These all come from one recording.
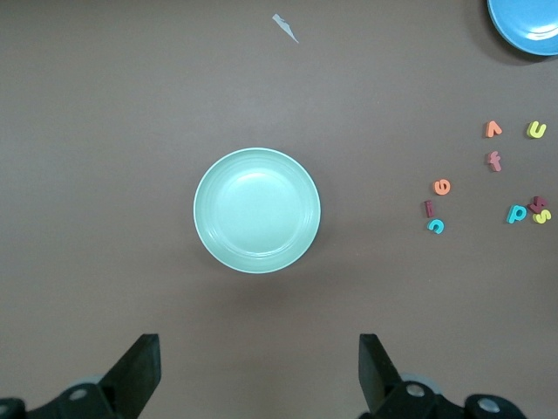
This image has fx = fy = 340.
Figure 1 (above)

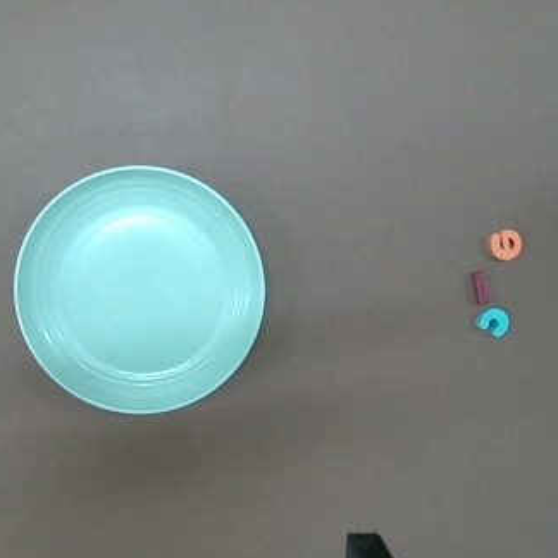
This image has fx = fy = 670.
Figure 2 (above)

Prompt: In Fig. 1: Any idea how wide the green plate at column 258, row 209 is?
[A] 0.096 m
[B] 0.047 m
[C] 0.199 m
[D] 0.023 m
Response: C

